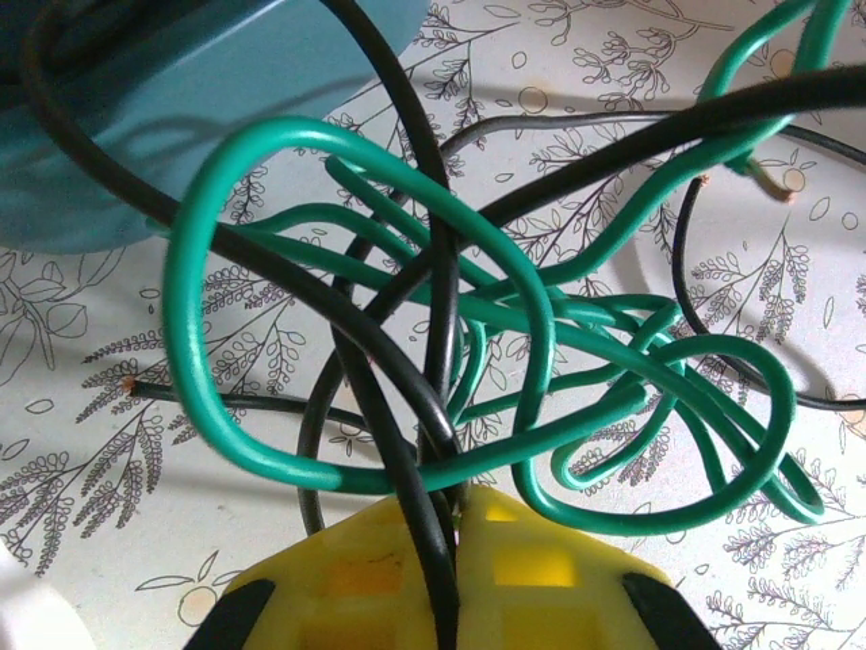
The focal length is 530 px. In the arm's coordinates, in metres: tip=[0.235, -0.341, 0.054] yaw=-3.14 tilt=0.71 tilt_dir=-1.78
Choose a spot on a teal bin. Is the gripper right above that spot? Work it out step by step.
Teal bin: at (223, 64)
Where the gripper would land: (419, 502)
Offset right in the picture ≈ -0.040 m
Offset up in the picture ≈ 0.071 m
Picture right, in the arm's axes = (cos(yaw), sin(yaw)) = (cos(-3.14), sin(-3.14)) = (-1.000, -0.002)
Picture up, in the arm's axes = (-sin(yaw), cos(yaw)) = (0.002, -1.000)
Move = offset right × picture right + offset up × picture up = -0.040 × (-1.000, -0.002) + 0.071 × (0.002, -1.000) = (0.040, -0.071) m
Target = tip + move = (0.235, -0.341) + (0.040, -0.071) = (0.275, -0.412) m
Length of the move = √(0.040² + (-0.071)²) = 0.081 m
Lined up (within 0.02 m)? 0.081 ≥ 0.02, so no
